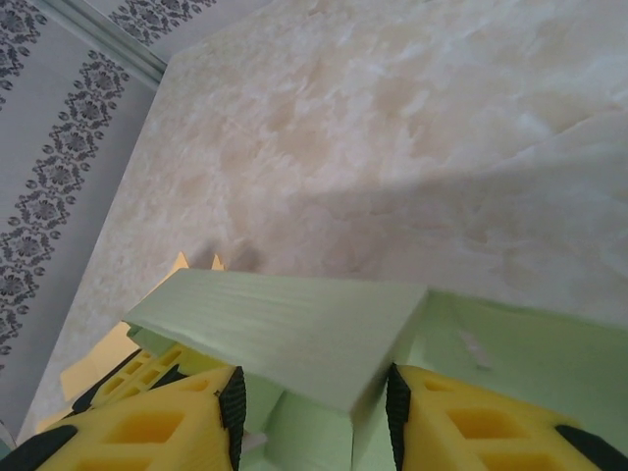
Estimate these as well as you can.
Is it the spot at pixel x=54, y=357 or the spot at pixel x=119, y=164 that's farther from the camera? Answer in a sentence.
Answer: The farther one is the spot at pixel x=119, y=164.
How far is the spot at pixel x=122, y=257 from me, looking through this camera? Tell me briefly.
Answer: Close to 51.6 centimeters.
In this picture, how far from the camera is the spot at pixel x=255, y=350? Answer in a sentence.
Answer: I'd say 11.0 centimeters.
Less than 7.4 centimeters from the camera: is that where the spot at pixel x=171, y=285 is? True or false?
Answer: false
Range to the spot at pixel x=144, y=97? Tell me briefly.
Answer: 69.8 centimeters.
